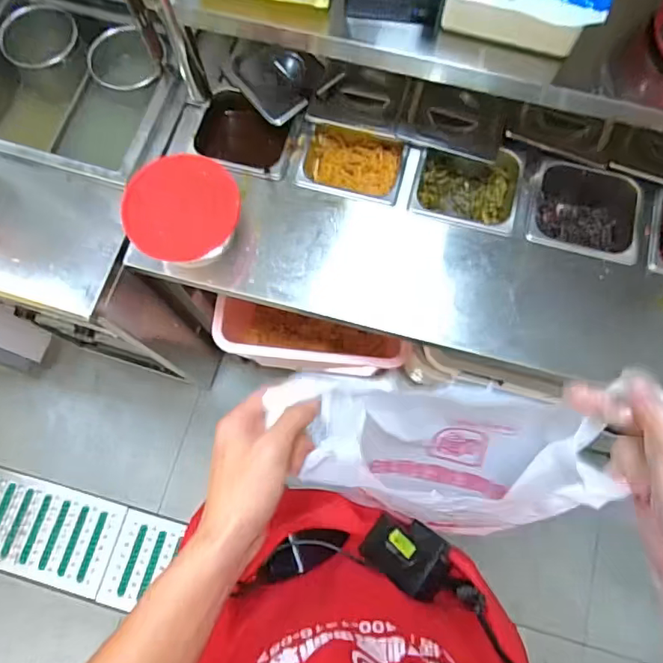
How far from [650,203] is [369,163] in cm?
45.7

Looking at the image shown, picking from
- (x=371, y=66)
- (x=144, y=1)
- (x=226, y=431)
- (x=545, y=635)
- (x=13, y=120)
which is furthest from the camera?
(x=545, y=635)

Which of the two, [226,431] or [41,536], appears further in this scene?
[41,536]

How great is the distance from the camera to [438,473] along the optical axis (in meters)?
0.635

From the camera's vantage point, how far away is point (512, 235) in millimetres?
800

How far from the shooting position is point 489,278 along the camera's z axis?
79.4 cm

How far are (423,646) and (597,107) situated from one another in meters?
0.820

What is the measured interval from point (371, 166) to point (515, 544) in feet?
3.553

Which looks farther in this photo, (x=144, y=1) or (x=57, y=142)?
(x=57, y=142)

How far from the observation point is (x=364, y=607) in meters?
0.441

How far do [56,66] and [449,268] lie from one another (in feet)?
2.715

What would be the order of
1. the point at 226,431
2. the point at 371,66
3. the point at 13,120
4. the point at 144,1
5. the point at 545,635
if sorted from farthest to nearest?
the point at 545,635, the point at 13,120, the point at 371,66, the point at 144,1, the point at 226,431

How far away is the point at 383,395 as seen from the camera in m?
0.519

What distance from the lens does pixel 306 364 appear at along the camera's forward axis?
1322mm

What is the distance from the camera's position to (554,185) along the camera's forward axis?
2.878 ft

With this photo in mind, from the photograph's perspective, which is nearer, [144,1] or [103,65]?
[144,1]

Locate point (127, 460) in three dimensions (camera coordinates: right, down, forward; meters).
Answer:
(-0.573, 0.363, 1.458)

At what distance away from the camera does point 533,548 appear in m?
1.385

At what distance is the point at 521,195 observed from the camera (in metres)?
0.827

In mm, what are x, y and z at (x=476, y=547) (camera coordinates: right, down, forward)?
(399, 594, 1427)

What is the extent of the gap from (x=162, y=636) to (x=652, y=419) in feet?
1.227

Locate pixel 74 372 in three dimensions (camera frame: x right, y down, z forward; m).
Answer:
(-0.735, 0.117, 1.482)

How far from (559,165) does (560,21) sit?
0.331 meters
